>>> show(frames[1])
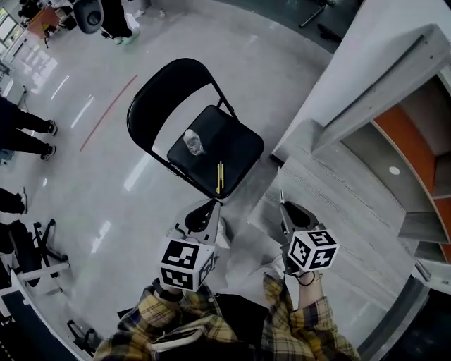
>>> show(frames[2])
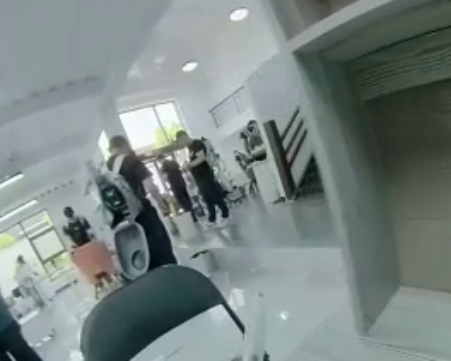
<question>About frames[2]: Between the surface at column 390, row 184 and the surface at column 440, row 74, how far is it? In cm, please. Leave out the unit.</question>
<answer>14.9</answer>
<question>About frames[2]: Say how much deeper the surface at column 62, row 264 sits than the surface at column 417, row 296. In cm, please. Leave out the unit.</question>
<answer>336.5</answer>
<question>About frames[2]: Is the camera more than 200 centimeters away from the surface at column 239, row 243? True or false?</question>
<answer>true</answer>
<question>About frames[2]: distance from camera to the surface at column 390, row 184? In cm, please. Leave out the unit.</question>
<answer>31.9</answer>
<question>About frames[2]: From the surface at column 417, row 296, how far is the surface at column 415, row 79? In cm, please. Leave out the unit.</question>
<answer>28.5</answer>
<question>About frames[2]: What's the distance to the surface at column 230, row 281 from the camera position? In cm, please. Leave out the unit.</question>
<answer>252.9</answer>
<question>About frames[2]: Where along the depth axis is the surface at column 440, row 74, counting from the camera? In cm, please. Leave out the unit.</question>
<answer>24.4</answer>
